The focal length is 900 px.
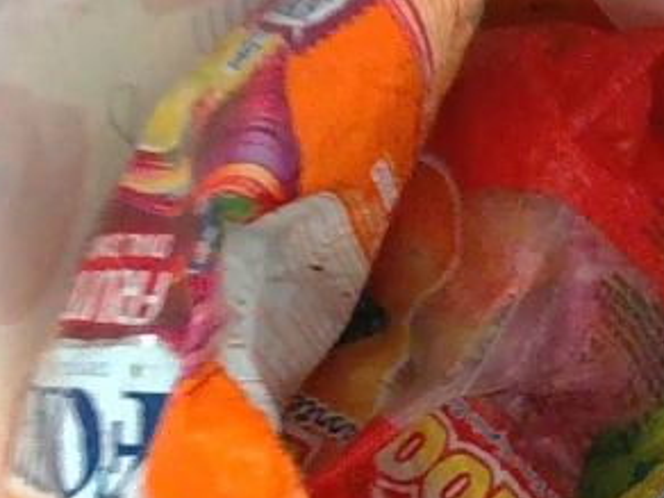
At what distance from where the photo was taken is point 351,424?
0.554 feet

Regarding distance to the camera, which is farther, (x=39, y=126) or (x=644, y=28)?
(x=39, y=126)

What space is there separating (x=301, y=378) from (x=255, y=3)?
109 mm

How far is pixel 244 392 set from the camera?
13.6 cm

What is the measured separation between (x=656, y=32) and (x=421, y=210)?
0.060m

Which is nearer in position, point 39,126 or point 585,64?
point 585,64

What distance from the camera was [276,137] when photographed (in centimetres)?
13.8

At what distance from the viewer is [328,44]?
14.4 centimetres

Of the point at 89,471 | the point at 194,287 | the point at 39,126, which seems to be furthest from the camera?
the point at 39,126

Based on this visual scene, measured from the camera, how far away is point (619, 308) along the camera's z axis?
164 millimetres

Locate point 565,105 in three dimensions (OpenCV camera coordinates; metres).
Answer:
(0.045, -0.027, 0.166)

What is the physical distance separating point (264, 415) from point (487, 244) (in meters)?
0.057

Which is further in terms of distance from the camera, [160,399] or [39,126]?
[39,126]

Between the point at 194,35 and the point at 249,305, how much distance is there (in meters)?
0.105

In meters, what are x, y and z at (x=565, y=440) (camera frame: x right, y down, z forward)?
(0.045, 0.037, 0.171)

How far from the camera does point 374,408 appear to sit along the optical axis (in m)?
0.169

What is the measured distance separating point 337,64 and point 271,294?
39 mm

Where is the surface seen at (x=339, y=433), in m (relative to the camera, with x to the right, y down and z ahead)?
(0.002, 0.034, 0.168)

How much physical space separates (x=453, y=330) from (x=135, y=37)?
108 mm

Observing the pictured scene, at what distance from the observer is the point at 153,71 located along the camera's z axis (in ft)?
0.743

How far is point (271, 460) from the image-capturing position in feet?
0.424

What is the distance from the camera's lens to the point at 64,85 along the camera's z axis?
21.3 centimetres

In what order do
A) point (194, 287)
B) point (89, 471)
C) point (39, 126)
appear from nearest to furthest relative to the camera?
point (194, 287) < point (89, 471) < point (39, 126)
